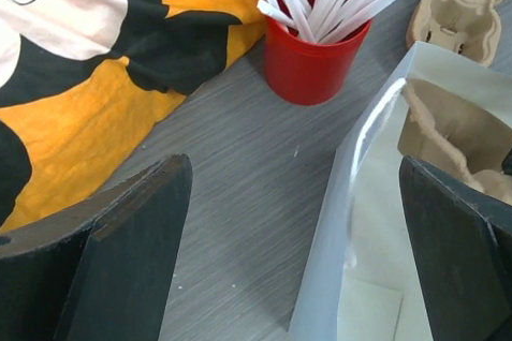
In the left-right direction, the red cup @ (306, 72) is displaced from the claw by 0.3 in to the right.
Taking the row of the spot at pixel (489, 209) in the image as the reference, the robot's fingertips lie above it.
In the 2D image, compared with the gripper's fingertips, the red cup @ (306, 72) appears higher.
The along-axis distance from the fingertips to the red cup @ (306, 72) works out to 9.1 in.
